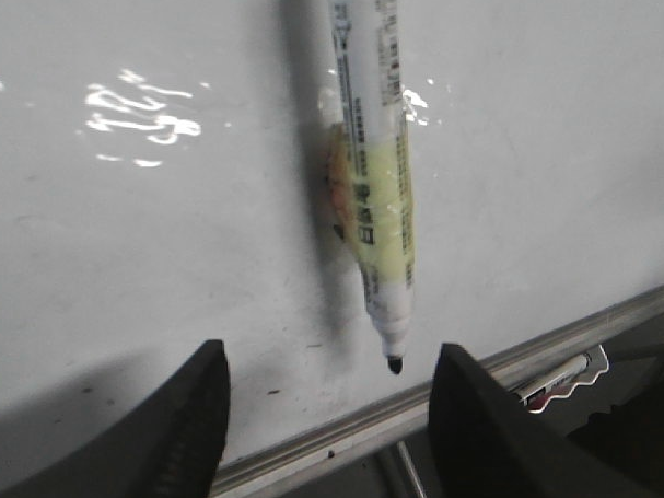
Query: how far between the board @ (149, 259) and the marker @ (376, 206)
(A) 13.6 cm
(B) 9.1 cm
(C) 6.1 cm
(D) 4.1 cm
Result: C
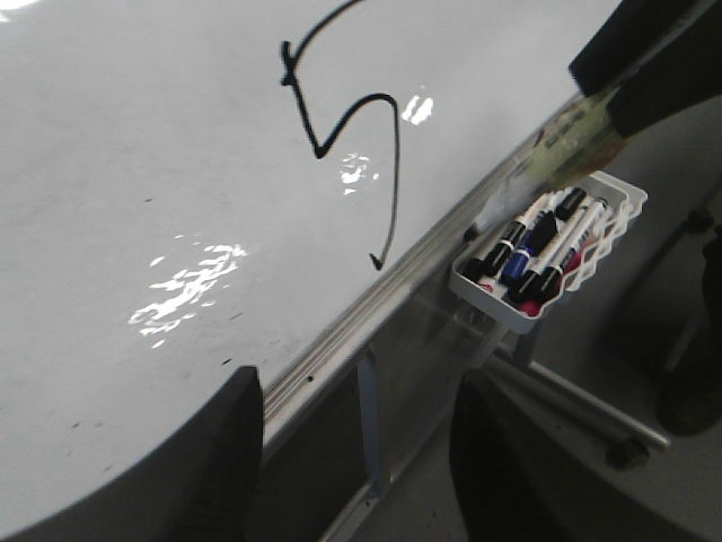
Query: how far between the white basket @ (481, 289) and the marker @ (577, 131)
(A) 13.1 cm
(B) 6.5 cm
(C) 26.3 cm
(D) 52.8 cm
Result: C
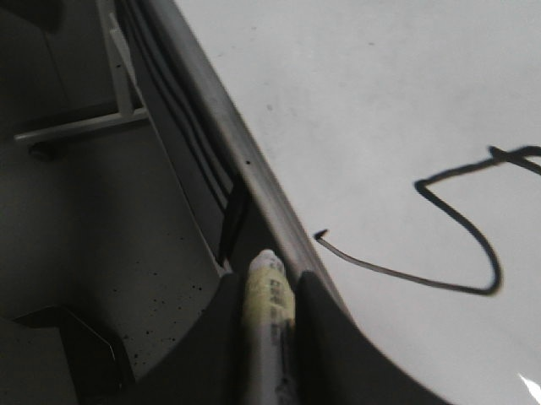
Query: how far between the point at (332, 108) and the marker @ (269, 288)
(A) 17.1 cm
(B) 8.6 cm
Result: A
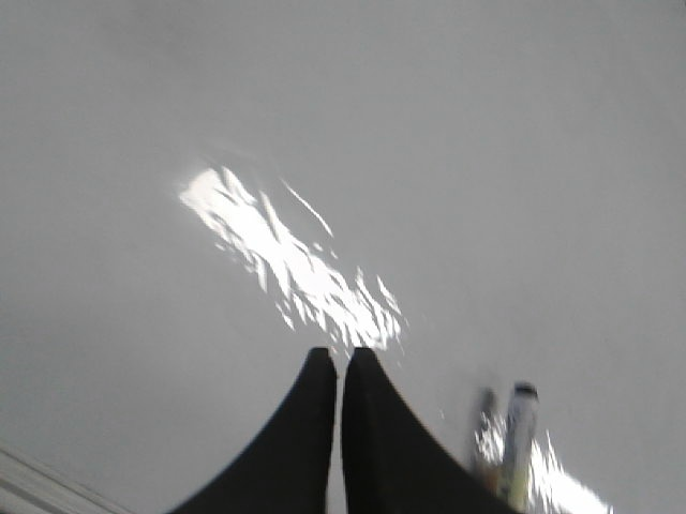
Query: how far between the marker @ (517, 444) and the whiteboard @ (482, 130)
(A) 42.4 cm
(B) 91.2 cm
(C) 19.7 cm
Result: C
